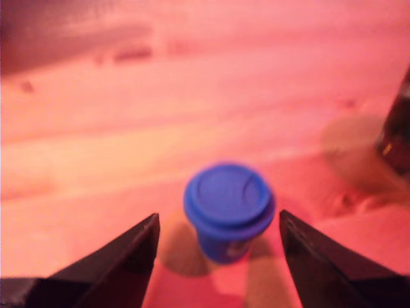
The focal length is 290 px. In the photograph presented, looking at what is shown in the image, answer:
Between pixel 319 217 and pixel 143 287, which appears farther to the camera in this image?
pixel 319 217

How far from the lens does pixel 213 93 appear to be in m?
0.229

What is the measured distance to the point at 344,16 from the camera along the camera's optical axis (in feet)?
1.134

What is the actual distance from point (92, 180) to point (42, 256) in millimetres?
46

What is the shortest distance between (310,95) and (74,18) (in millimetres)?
266

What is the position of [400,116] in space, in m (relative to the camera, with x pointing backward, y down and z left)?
(-0.161, -0.021, -0.108)

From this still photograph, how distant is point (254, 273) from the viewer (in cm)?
13.1

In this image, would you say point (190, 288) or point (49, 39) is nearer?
point (190, 288)

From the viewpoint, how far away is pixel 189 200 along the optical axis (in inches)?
4.34

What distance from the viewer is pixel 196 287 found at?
0.415ft

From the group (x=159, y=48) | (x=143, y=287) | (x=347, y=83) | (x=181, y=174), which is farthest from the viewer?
(x=159, y=48)

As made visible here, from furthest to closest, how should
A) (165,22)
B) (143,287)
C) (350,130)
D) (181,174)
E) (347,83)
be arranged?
1. (165,22)
2. (347,83)
3. (350,130)
4. (181,174)
5. (143,287)

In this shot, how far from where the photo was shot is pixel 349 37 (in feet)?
1.004

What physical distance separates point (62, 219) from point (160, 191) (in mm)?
51

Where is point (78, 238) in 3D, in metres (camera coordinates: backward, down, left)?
(-0.141, 0.041, 0.061)

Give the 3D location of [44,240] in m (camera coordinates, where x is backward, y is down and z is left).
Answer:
(-0.140, 0.041, 0.076)

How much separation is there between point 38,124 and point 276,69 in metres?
0.194

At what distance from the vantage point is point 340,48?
28.7 centimetres

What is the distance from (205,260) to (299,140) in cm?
10.4

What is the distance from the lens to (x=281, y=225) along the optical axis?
0.413ft

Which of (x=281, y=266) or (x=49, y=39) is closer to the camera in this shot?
(x=281, y=266)

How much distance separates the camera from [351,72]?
0.256 metres

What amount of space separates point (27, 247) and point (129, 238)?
6.6cm
